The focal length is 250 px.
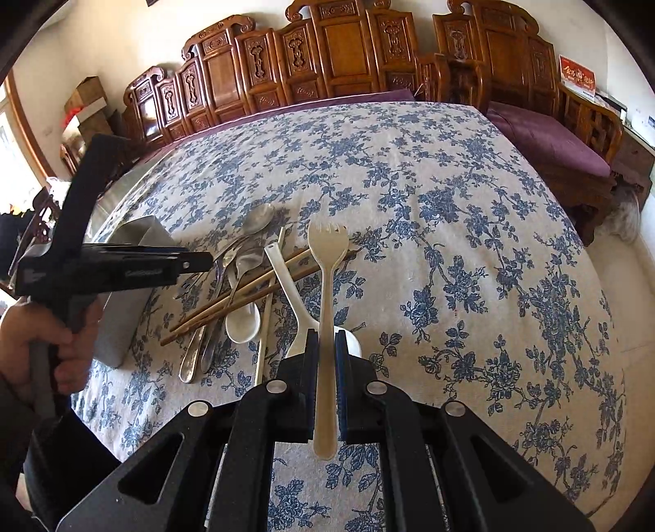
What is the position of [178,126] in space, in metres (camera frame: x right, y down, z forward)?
(-0.995, -1.008, 1.261)

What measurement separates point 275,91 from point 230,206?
3.743 feet

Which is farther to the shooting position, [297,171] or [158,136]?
[158,136]

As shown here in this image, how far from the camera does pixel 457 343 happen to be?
16.9 centimetres

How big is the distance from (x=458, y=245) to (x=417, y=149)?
21.4 cm

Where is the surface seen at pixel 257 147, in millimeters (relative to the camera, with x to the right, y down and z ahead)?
(-145, -275, 473)

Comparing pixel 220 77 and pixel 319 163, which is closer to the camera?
pixel 319 163

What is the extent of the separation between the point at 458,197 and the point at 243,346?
285 millimetres

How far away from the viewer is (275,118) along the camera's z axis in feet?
1.94

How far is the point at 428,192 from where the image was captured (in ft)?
0.91

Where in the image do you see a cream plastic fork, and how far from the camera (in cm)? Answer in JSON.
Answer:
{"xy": [326, 278], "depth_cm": 16.4}

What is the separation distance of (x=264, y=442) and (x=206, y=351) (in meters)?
0.18

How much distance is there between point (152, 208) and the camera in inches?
16.99

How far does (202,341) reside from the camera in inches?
8.38

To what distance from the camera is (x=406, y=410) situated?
6.3 centimetres

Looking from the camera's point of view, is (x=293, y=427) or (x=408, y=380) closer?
(x=293, y=427)

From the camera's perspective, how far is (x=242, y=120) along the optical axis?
43.23 inches

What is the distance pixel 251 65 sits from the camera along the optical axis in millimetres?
966
